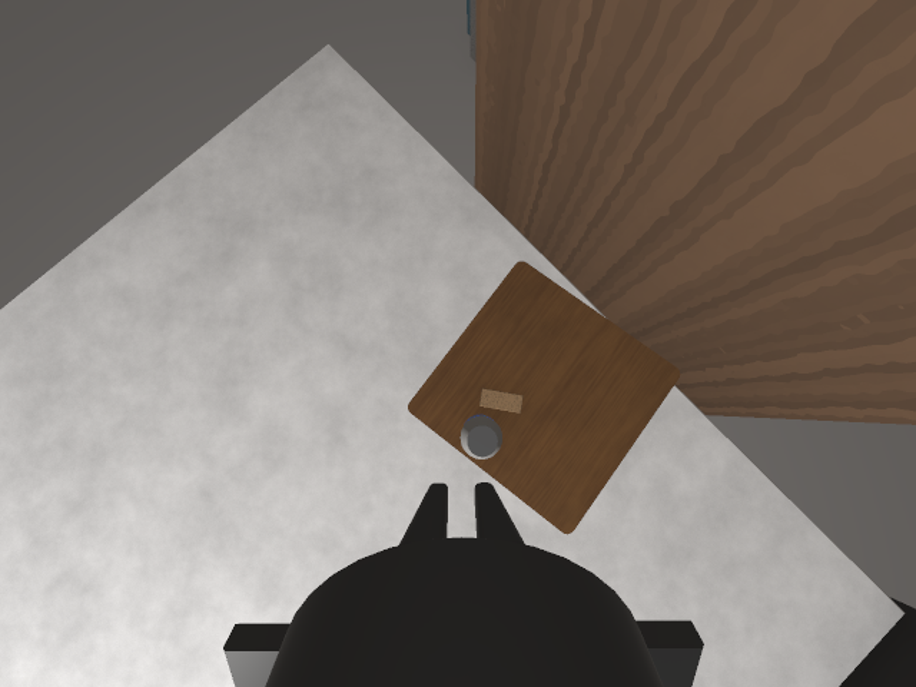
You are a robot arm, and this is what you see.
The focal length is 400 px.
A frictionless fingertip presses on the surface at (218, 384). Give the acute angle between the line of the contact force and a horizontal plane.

90 deg

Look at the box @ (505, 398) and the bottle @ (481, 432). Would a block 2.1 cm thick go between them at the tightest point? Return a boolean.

false

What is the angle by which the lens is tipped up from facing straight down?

9 deg

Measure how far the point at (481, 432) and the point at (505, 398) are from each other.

11.8 cm

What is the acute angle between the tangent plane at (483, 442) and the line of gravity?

90 deg

